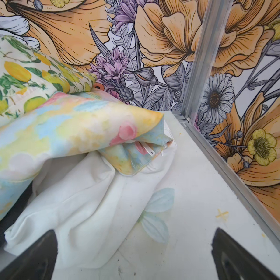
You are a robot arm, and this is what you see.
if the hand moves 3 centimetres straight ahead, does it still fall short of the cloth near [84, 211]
Yes
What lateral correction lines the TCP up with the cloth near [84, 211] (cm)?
5.3 centimetres left
